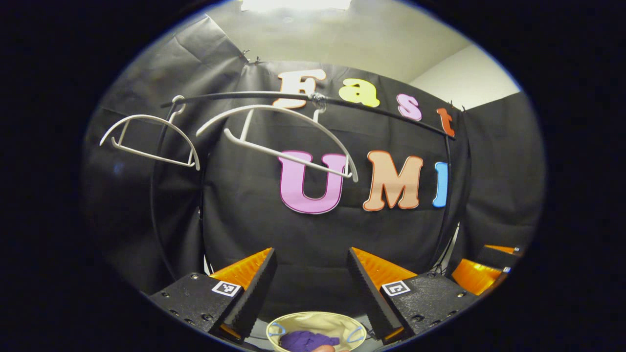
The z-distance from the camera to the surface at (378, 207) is 0.630 metres.
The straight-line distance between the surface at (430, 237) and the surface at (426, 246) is 0.056 metres.
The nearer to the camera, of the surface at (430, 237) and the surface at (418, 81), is the surface at (430, 237).
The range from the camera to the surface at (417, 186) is 0.639 metres.
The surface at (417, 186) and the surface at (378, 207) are 0.244 metres apart.
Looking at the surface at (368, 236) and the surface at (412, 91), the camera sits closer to the surface at (368, 236).
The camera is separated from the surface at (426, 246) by 0.605 metres.
